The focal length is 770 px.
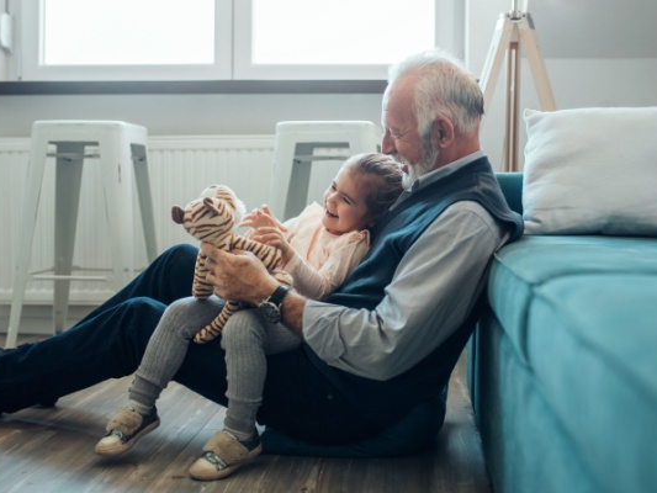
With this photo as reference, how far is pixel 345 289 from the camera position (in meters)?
1.48

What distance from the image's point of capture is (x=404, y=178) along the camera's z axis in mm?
1637

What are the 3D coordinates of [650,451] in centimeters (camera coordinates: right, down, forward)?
(18, 11, 42)

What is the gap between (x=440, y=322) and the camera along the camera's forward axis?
1319 mm

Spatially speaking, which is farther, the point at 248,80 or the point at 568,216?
the point at 248,80

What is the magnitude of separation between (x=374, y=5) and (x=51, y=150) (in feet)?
4.83

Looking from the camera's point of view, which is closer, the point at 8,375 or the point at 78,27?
the point at 8,375

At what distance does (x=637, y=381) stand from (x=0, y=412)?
1742mm

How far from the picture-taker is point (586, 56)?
118 inches

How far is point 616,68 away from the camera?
2.99m

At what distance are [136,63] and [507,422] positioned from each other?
270 cm

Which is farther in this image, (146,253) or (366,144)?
(146,253)

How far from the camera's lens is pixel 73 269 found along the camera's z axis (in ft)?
10.1

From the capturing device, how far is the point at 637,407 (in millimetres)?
442

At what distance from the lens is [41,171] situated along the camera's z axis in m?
2.67

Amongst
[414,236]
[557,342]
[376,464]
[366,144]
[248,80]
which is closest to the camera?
[557,342]

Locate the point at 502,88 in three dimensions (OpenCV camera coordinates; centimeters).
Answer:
(68, -62, 301)

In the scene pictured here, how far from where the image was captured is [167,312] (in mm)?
1586

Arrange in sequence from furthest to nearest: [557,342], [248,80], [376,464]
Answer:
[248,80], [376,464], [557,342]

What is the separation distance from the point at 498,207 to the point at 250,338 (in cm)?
53

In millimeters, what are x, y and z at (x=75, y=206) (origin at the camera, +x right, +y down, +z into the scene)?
(-956, -152, 2948)

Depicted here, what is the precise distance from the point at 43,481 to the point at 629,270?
117 centimetres

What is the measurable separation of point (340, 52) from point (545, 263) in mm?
2509
